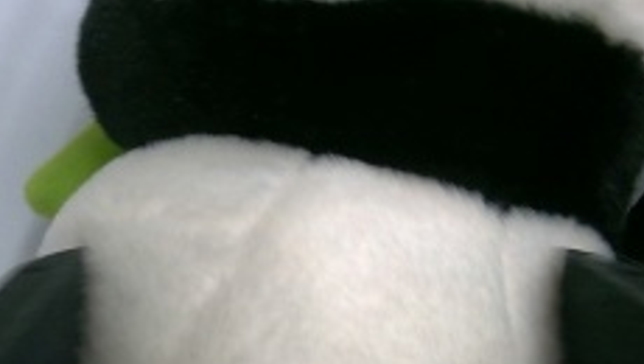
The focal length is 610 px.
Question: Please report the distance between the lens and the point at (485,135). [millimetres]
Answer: 106 millimetres.

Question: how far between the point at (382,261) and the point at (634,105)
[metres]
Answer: 0.055 metres.

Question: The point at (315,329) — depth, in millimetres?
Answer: 81 millimetres.

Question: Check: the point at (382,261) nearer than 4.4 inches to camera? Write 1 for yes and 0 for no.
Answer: 1

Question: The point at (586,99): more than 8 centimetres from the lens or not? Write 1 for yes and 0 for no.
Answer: 1

